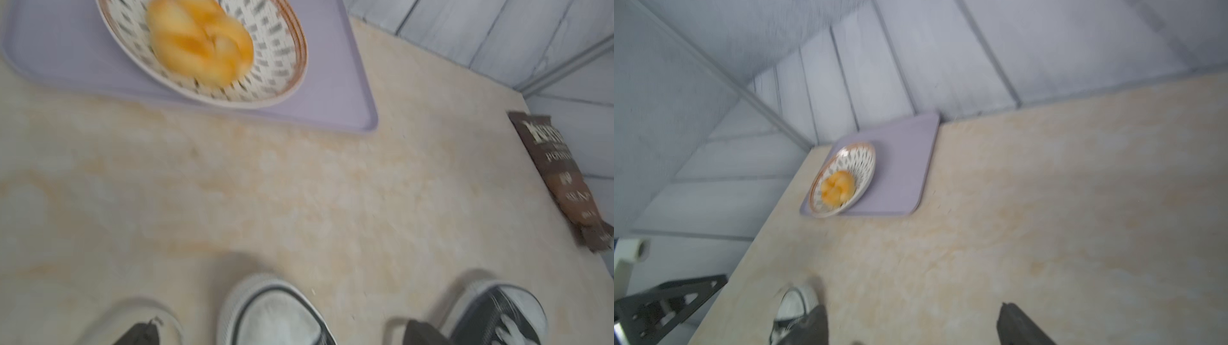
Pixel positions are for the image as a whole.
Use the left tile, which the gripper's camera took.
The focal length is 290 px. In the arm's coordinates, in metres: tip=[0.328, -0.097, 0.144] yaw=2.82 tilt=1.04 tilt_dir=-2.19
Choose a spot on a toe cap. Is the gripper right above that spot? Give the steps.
Toe cap: pixel (274, 335)
Where the gripper would land: (185, 333)
Error right in the picture ~ 0.053 m
Error up in the picture ~ -0.001 m
Picture right, in the arm's axes = (cos(yaw), sin(yaw)) = (cos(2.82), sin(2.82)) = (-0.949, 0.316)
Picture up, in the arm's axes = (-sin(yaw), cos(yaw)) = (-0.316, -0.949)
Move = error right * picture right + error up * picture up = 0.053 * (-0.949, 0.316) + (-0.001) * (-0.316, -0.949) = (-0.050, 0.018) m
New position = tip + move = (0.328, -0.097) + (-0.050, 0.018) = (0.278, -0.079) m
Distance to move = sqrt((-0.050)**2 + 0.018**2) = 0.053 m
Lined up (within 0.02 m)? 0.053 >= 0.02, so no
